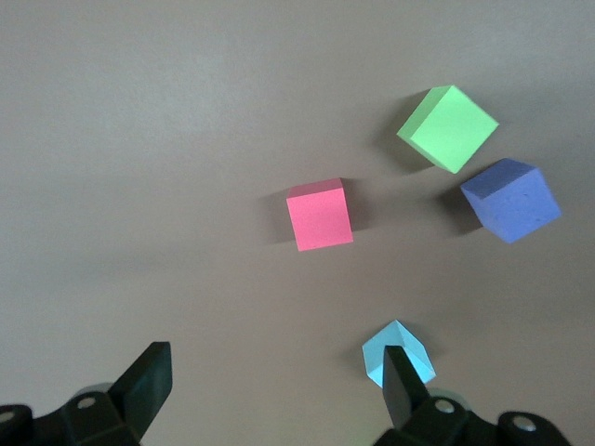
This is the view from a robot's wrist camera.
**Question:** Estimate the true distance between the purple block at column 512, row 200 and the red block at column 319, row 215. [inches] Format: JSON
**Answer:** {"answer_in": 7.8}

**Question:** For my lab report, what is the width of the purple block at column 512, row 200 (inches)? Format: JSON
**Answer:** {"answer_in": 3.0}

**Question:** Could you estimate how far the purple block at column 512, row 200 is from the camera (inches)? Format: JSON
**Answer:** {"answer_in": 14.4}

